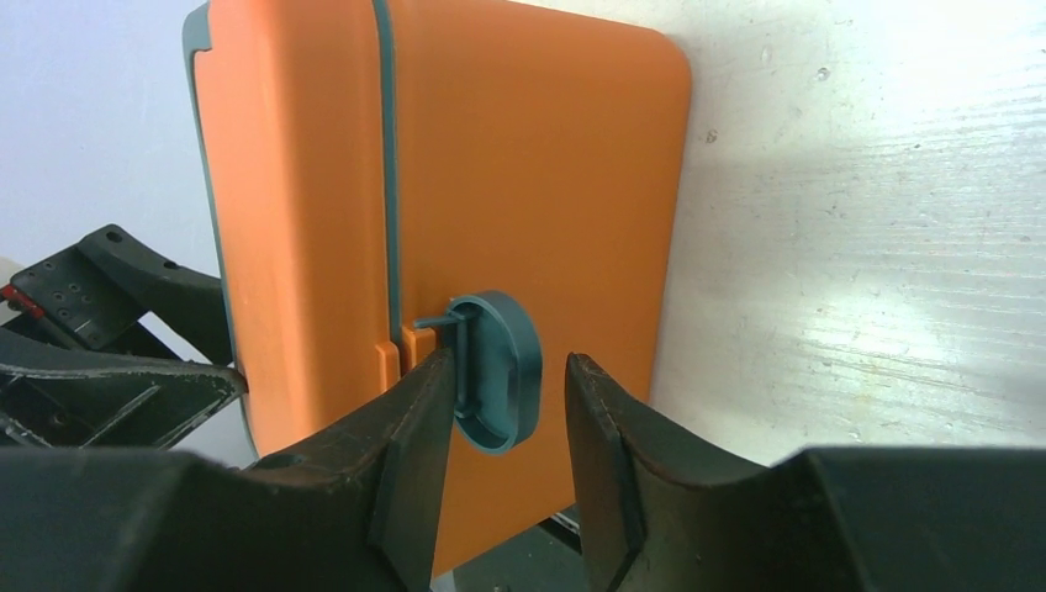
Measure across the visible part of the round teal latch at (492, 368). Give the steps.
Real span ≈ 4.6 cm
Endpoints: (461, 296), (524, 440)
Span in the image = √((524 − 461)² + (440 − 296)²) = 157 px
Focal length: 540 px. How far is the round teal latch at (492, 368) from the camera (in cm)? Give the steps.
Depth = focal length × real span ÷ span in the image = 540 × 4.6 ÷ 157 = 15.8 cm
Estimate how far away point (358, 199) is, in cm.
13.9
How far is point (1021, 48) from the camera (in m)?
0.129
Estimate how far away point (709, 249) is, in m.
0.211
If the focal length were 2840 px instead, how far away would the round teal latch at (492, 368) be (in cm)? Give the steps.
Depth = focal length × real span ÷ span in the image = 2840 × 4.6 ÷ 157 = 83.2 cm
